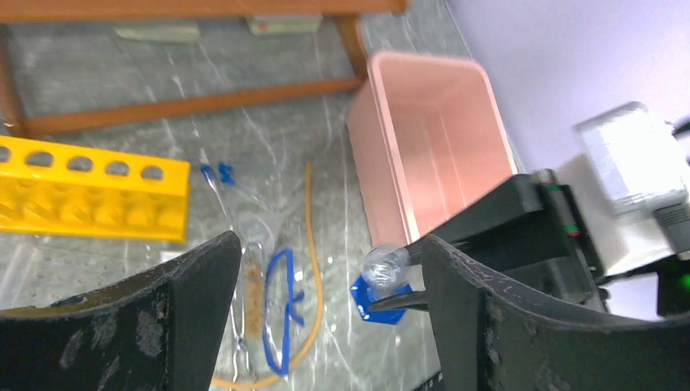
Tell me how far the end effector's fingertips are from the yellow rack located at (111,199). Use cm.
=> 37.2
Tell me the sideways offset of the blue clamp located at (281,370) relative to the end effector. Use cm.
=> left 7.6
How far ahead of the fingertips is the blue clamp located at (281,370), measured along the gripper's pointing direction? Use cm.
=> 3.1
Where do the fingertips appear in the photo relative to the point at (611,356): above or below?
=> above
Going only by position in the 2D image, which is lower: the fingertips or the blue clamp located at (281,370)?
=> the blue clamp located at (281,370)
